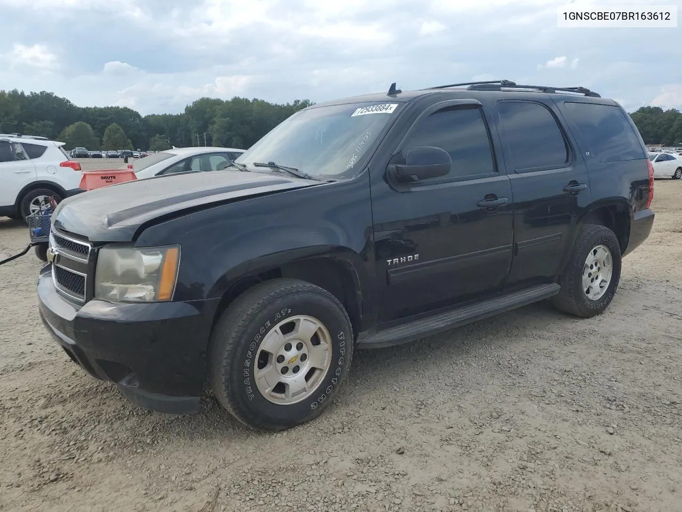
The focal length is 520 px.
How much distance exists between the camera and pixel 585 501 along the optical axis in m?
2.31

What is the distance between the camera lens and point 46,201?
9805 mm

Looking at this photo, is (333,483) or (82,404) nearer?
(333,483)

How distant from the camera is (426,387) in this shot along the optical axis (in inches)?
134

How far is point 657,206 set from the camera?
14.2m

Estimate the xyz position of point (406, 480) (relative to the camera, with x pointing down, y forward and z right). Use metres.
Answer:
(1.06, 2.47, 0.31)

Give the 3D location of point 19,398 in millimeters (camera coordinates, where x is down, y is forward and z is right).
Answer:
(892, 3250, -2013)

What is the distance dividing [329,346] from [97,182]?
536 centimetres

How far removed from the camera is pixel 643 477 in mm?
2467

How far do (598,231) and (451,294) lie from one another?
69.5 inches

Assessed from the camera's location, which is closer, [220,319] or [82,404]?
[220,319]

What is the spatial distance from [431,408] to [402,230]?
1089 mm

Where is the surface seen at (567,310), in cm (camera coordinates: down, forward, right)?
(48, 460, 201)

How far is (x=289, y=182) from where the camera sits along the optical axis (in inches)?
123

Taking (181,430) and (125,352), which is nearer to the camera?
(125,352)

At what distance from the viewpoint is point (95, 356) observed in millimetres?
2553

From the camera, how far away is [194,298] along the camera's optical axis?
2.51 m

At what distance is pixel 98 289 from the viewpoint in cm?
257

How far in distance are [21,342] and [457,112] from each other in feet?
12.5

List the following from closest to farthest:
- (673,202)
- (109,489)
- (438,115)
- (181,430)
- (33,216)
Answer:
1. (109,489)
2. (181,430)
3. (438,115)
4. (33,216)
5. (673,202)

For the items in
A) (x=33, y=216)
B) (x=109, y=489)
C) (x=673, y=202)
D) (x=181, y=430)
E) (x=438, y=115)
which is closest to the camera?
(x=109, y=489)

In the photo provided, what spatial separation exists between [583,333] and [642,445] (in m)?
1.69

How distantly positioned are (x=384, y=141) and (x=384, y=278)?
2.84ft
